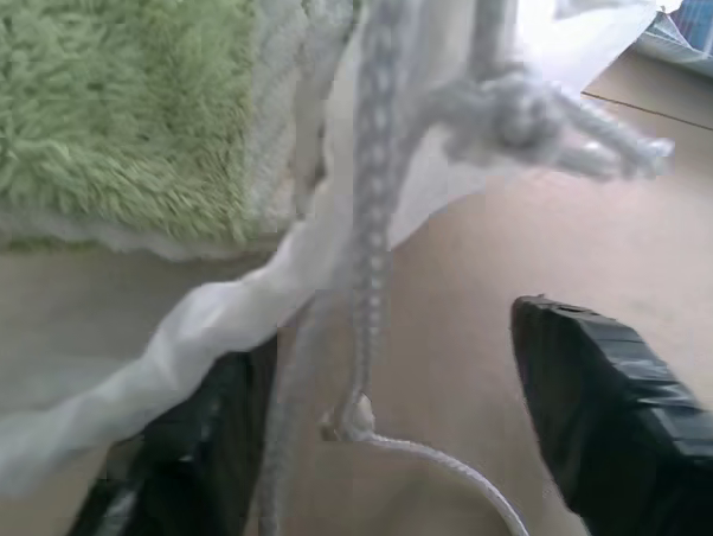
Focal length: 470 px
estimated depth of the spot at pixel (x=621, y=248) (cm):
13.2
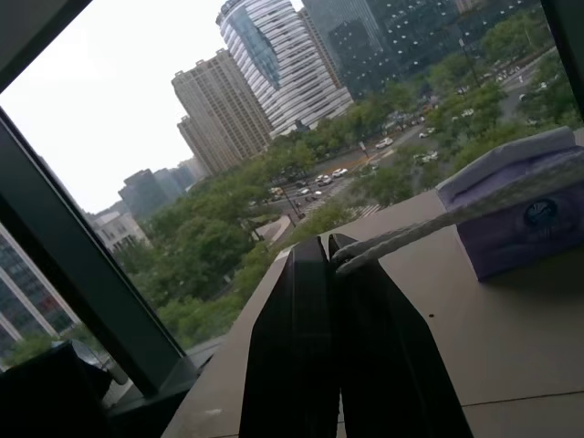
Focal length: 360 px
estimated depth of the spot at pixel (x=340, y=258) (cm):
8.0
